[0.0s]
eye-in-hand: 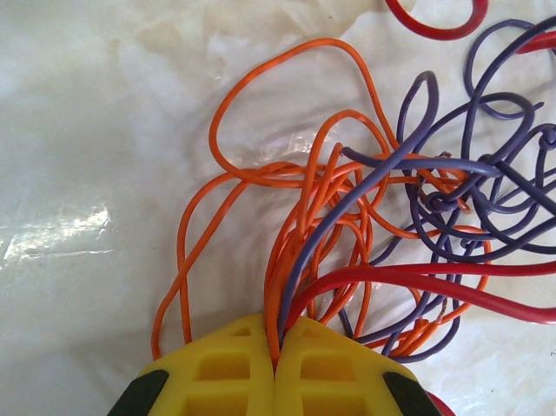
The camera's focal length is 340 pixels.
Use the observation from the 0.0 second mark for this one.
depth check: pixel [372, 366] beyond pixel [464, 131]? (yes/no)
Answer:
No
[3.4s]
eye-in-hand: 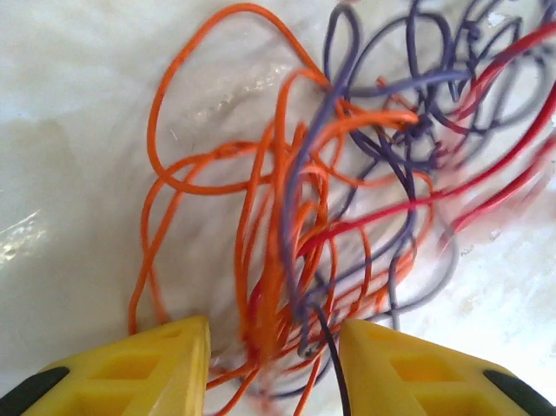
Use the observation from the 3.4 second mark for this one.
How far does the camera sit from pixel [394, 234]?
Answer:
11.8 centimetres
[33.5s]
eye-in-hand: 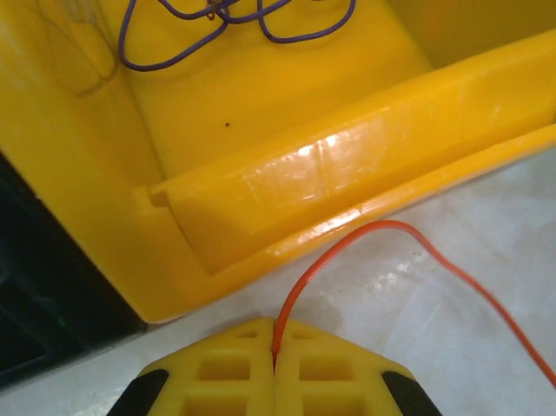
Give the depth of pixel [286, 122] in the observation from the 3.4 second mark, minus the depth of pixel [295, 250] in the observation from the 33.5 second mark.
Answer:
2.7 centimetres
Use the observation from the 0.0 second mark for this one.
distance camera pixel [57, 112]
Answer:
7.7 centimetres
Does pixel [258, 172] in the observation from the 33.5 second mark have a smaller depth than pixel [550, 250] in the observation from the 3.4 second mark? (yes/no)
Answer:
Yes
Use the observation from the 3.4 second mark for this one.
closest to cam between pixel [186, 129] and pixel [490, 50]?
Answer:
Pixel [186, 129]
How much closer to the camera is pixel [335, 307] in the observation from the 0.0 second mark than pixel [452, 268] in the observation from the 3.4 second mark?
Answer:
3.5 centimetres
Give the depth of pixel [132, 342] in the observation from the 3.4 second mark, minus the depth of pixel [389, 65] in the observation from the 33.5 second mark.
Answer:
-4.2 centimetres
